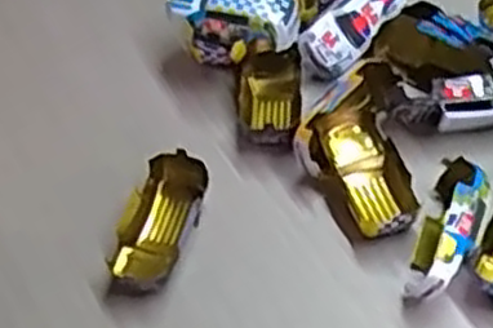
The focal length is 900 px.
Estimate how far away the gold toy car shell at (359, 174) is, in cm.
39.6
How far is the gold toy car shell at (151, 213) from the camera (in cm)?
38.9
